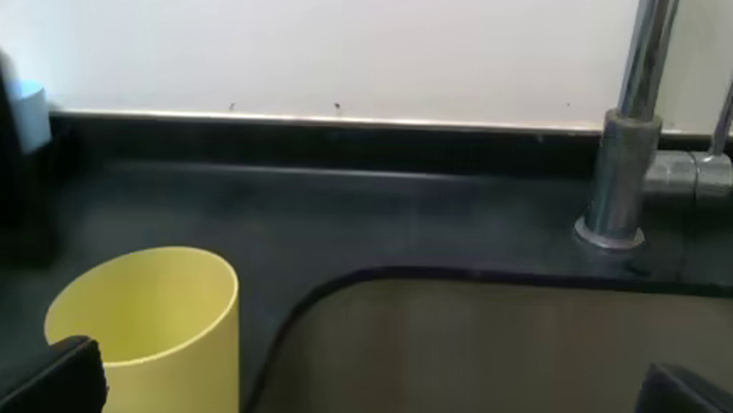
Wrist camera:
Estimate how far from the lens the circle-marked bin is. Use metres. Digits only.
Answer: No circle-marked bin in this image
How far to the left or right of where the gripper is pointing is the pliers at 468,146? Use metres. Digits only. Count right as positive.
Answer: Pliers not visible
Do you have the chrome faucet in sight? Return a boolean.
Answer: True
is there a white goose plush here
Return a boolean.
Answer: False
